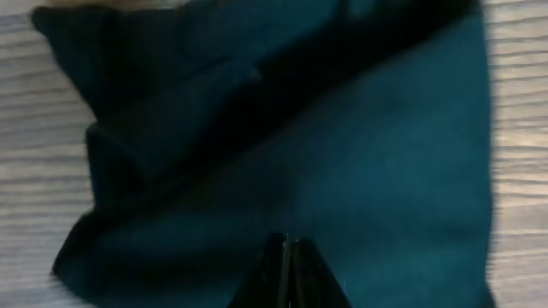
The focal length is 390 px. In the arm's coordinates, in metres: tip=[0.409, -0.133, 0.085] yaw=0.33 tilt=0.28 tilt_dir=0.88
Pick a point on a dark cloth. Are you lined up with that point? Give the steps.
Dark cloth: pixel (390, 137)
Where the gripper would land: (242, 125)
Offset right in the image ≈ 0.074 m
Offset up in the image ≈ -0.010 m
Image right, in the arm's axes = (cos(yaw), sin(yaw)) = (cos(0.33), sin(0.33)) = (0.946, 0.324)
Image up, in the arm's axes = (-sin(yaw), cos(yaw)) = (-0.324, 0.946)
Move = offset right · image right + offset up · image up = 0.074 · (0.946, 0.324) + (-0.010) · (-0.324, 0.946) = (0.073, 0.015) m
Goal = tip + move = (0.409, -0.133) + (0.073, 0.015) = (0.482, -0.118) m
Length of the move = √(0.073² + 0.015²) = 0.075 m
Lined up (within 0.02 m)? 0.075 ≥ 0.02, so no
